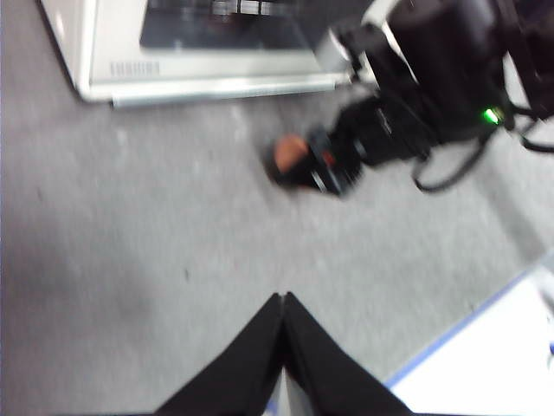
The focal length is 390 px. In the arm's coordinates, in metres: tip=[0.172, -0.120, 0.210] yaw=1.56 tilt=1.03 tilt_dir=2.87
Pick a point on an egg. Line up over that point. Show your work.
Egg: pixel (292, 153)
Spot straight below the gripper: (172, 406)
Gap right in the picture ≈ 0.070 m
Gap up in the picture ≈ 0.216 m
Picture right, in the arm's axes = (cos(yaw), sin(yaw)) = (cos(1.56), sin(1.56)) = (0.011, 1.000)
Picture up, in the arm's axes = (-sin(yaw), cos(yaw)) = (-1.000, 0.011)
Move = gap right × picture right + gap up × picture up = 0.070 × (0.011, 1.000) + 0.216 × (-1.000, 0.011) = (-0.215, 0.072) m
New position = tip + move = (0.172, -0.120) + (-0.215, 0.072) = (-0.043, -0.048) m
Distance to move = √((-0.215)² + 0.072²) = 0.227 m
Lined up to begin with (within 0.02 m)? 0.227 ≥ 0.02, so no
